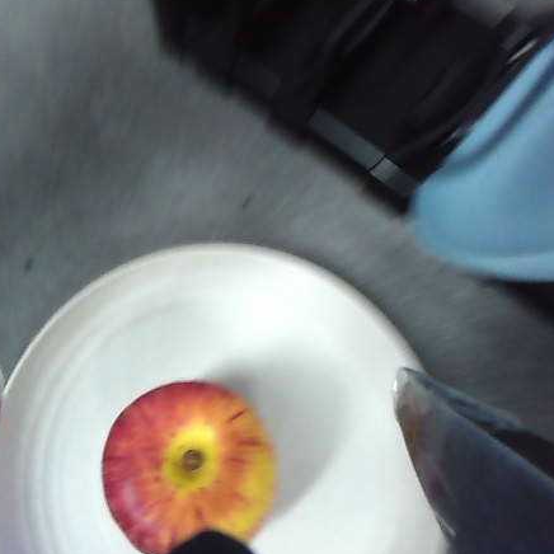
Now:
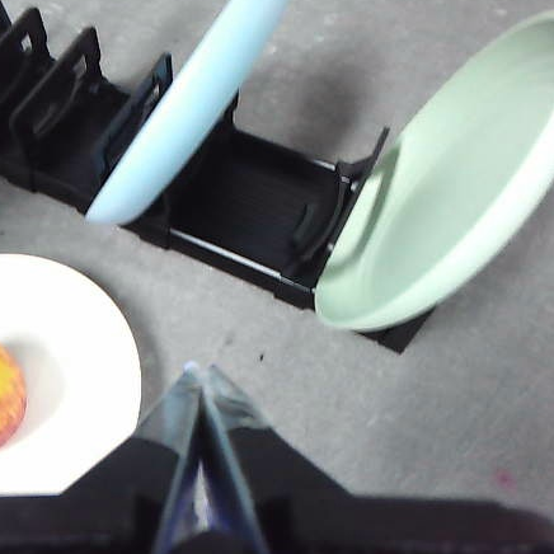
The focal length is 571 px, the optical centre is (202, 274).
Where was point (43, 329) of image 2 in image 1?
[298, 368]
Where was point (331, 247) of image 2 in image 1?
out of view
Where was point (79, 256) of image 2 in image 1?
[353, 261]
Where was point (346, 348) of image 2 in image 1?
out of view
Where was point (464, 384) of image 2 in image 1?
out of view
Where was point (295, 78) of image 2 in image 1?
out of view
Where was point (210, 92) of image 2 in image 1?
out of view
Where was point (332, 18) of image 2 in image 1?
out of view
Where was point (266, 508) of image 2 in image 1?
on the gripper
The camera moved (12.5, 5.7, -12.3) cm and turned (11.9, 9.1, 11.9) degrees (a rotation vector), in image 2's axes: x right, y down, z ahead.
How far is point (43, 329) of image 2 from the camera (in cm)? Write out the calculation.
In image 1: (298, 368)
Lens distortion: small
Without the rotation = (298, 368) rotated by (-11.9, -9.1, -11.9) degrees = (240, 479)
Parallax in x = 240 - 43 = 197 px
Pixels from centre = 240 - 202 = 38 px
Depth = (focal length * move right - pixels from centre * move ahead) / parallax = (571 * 12.5 - 38 * (-12.3)) / 197 = (7137.5 - (-467.4)) / 197 = 7604.9 / 197 = 38.6 cm
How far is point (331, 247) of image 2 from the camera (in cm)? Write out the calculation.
In image 1: out of view, so can't triangulate
Depth by eye: about 37.4 cm
